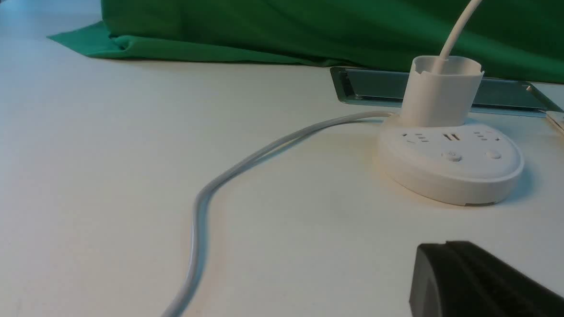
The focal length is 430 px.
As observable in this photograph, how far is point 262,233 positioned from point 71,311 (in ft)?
0.44

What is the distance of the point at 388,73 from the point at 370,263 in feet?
1.08

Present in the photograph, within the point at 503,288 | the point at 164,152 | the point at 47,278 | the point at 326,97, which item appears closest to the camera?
the point at 503,288

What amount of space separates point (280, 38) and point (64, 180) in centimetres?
32.1

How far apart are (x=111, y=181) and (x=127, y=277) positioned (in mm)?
105

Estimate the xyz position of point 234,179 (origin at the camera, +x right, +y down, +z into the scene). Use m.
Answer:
(-0.041, 0.018, 0.374)

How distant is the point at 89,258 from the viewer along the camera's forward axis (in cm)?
29.5

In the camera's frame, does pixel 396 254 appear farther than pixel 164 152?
No

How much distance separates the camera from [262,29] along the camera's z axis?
55.6cm

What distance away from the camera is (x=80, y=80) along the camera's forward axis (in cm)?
49.7

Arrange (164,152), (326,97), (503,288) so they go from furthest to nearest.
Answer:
1. (326,97)
2. (164,152)
3. (503,288)

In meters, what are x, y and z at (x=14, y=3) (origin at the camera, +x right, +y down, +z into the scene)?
(-0.419, -0.244, 0.683)

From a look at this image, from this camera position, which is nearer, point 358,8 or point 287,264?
point 287,264

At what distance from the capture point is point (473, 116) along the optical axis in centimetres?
49.6

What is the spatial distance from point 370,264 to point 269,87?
27.5 cm

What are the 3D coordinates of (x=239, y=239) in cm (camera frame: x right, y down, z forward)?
(-3.1, 6.0, 31.8)

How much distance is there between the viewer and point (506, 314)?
89 mm

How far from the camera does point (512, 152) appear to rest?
381mm

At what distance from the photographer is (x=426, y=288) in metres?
0.10

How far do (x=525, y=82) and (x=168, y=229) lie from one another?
50.0 cm

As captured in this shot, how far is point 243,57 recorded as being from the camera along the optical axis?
56.4 cm

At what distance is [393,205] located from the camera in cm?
36.2

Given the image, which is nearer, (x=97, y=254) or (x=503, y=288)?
(x=503, y=288)
